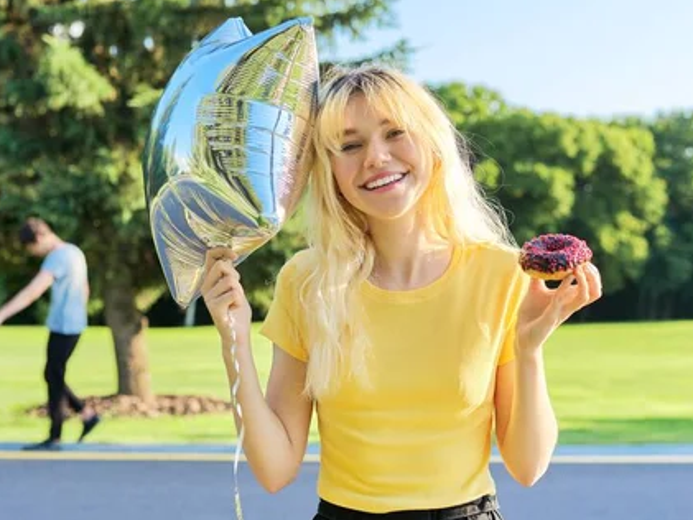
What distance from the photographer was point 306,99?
2097 millimetres

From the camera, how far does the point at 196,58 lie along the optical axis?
2.17 meters

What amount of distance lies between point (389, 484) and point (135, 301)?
10148 mm

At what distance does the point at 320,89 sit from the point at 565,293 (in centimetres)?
63

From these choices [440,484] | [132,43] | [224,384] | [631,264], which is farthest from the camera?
[631,264]

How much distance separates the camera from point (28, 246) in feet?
27.2

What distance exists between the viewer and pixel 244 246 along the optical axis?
221 centimetres

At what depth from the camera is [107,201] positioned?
9.88 m

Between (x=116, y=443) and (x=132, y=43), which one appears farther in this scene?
(x=132, y=43)

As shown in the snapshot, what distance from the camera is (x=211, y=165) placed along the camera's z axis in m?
2.13

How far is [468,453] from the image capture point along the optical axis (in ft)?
6.27

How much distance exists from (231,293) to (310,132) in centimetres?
34

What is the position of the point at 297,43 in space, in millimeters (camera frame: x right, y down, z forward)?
(-93, -409, 2114)

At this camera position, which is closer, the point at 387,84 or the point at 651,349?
the point at 387,84

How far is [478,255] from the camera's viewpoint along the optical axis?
2.01 meters

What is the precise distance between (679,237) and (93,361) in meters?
35.9

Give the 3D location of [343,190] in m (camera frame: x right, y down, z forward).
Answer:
(-0.01, -0.13, 2.04)

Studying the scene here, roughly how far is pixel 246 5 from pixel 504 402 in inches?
338

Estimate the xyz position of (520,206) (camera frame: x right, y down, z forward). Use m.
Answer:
(6.91, -2.12, 44.17)

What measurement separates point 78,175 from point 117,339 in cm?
225

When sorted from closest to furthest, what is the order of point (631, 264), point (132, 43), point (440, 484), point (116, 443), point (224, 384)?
point (440, 484) → point (116, 443) → point (132, 43) → point (224, 384) → point (631, 264)

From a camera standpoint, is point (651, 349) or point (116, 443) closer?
point (116, 443)

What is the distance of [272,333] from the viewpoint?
204cm
